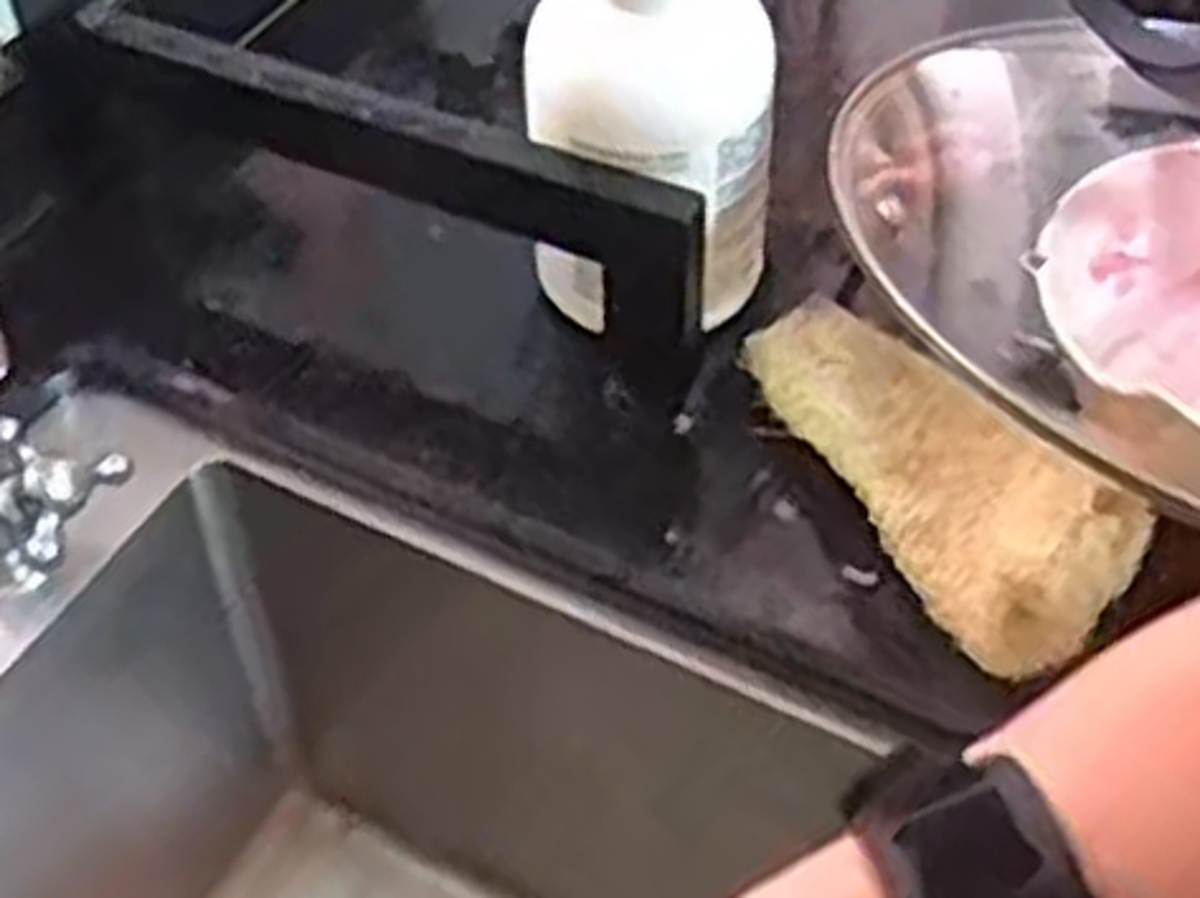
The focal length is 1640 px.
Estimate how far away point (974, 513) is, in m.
0.50
